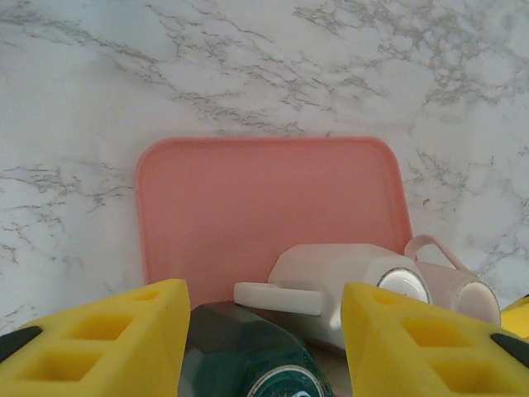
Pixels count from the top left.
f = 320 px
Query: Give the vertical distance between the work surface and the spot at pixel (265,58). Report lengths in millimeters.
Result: 0
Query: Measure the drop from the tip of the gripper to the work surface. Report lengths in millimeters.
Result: 177
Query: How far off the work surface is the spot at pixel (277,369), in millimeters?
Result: 115
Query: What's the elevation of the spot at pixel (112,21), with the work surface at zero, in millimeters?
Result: 0
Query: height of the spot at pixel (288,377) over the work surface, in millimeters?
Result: 116
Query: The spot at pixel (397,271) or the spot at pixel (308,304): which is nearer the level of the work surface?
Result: spot at pixel (308,304)
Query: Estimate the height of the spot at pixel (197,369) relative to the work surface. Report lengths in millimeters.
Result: 82
